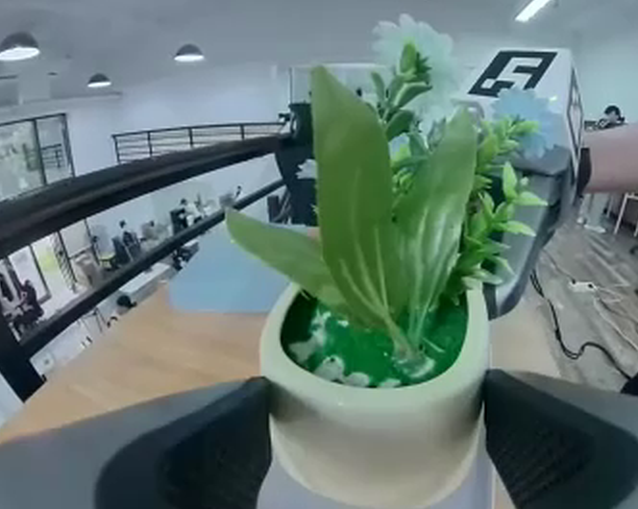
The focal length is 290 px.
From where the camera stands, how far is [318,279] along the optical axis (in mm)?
90

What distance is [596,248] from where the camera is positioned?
86.78 inches

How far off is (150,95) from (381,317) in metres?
7.919

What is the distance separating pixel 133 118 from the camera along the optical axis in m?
6.221

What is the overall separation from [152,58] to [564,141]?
7809 mm

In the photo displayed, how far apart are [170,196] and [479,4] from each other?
799.8 centimetres

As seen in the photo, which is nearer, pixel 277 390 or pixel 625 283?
pixel 277 390

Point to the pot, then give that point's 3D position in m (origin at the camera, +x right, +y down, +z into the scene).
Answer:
(373,415), at (0.013, 0.042, 0.069)

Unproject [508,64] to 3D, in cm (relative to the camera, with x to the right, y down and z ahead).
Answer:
(13.0, -13.7, 15.3)

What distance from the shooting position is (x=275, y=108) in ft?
19.044

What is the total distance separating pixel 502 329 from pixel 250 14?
6.623 metres

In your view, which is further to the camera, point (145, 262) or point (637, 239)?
point (637, 239)

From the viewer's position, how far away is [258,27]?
4844mm

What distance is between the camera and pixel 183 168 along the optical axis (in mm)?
760

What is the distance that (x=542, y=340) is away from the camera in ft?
1.338

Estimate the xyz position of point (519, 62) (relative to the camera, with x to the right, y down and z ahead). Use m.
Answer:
(0.135, -0.135, 0.147)

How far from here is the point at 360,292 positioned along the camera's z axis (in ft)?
0.266

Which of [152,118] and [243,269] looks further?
[152,118]
